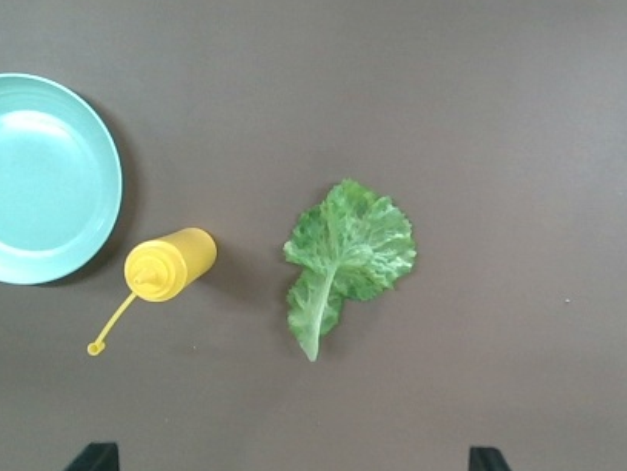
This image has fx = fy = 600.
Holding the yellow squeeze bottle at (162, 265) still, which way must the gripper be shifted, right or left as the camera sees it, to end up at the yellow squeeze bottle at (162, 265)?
left
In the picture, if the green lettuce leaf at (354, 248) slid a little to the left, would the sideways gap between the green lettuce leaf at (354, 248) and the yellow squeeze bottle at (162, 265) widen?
no
